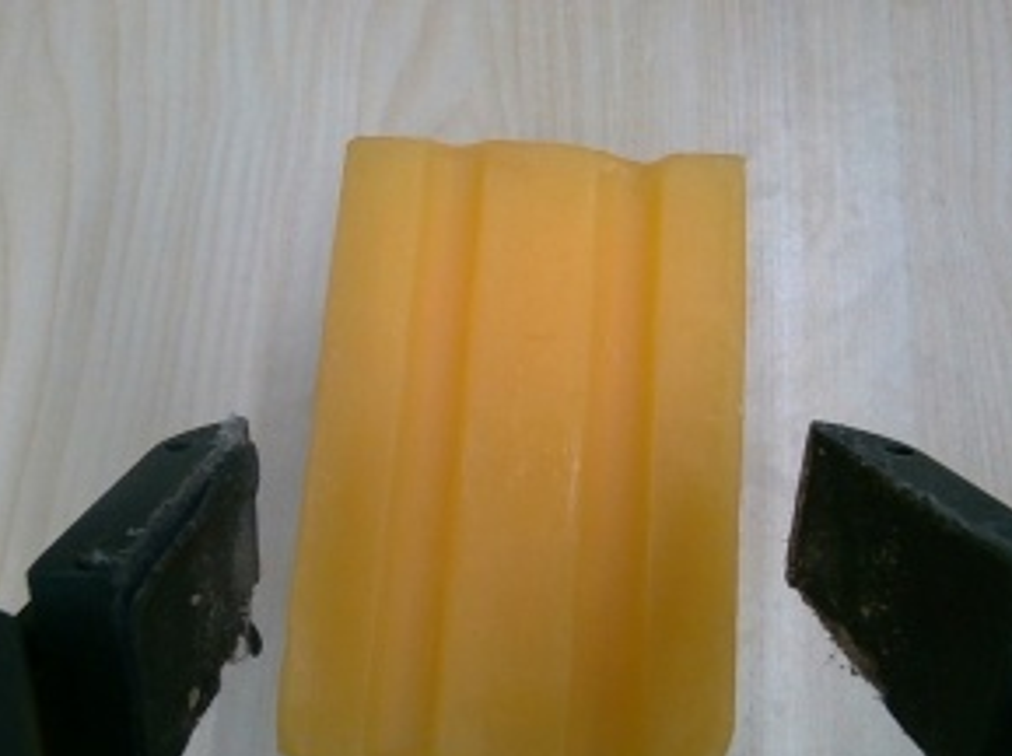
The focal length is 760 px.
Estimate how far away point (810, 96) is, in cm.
22.7
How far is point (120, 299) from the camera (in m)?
0.227
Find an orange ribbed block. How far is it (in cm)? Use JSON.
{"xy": [513, 610], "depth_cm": 11.8}
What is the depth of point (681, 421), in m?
0.122
